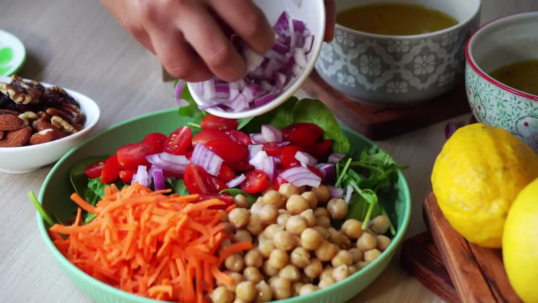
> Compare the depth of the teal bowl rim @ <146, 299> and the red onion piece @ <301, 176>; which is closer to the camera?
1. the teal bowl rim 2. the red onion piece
1.
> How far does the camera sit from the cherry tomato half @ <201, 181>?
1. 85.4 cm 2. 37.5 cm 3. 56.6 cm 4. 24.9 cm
3.
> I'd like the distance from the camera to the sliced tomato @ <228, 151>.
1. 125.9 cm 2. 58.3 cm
2.
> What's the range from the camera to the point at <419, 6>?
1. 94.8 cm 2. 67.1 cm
2.
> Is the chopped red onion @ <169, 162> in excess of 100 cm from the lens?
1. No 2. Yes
1.
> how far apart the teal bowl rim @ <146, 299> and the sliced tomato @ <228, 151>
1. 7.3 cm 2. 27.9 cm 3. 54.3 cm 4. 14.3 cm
4.
